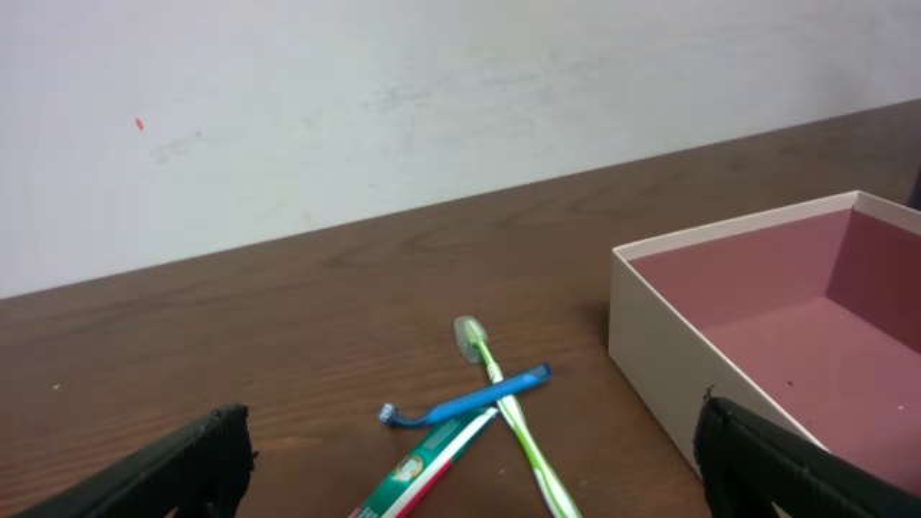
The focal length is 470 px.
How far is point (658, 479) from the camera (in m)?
0.26
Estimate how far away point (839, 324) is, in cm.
34.3
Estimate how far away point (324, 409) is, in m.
0.34
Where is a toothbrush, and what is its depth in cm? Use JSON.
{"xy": [484, 396], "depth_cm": 31.2}
